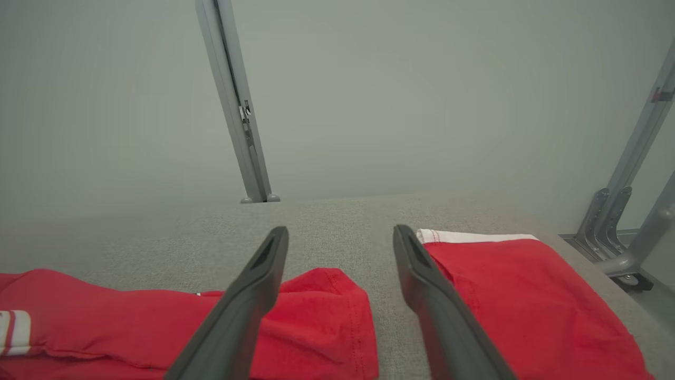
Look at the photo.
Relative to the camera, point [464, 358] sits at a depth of 5.6 centimeters.
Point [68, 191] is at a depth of 77.1 centimeters.
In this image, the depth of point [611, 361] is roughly 17.1 centimeters.
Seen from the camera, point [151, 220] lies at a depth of 42.5 centimeters.
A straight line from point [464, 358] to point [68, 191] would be 110.8 centimeters long.
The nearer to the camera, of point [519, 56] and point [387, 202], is point [387, 202].
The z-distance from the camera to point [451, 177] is 71.4 centimeters.
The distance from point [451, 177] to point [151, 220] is 69.4 centimeters.
